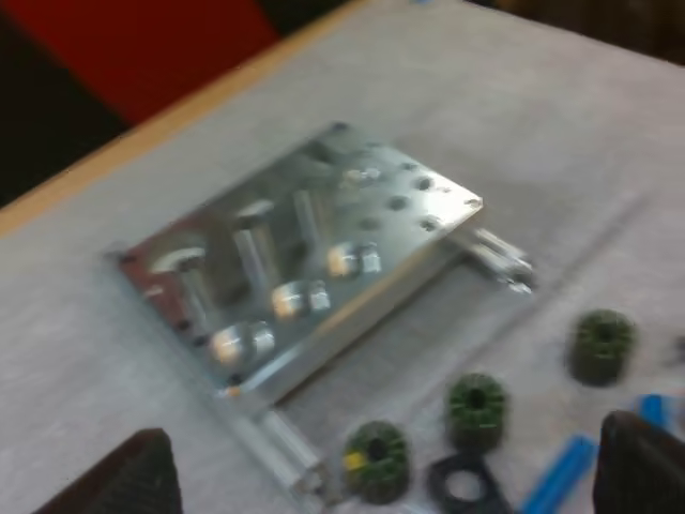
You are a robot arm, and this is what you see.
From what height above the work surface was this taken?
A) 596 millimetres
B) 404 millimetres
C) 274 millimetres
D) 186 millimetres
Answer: B)
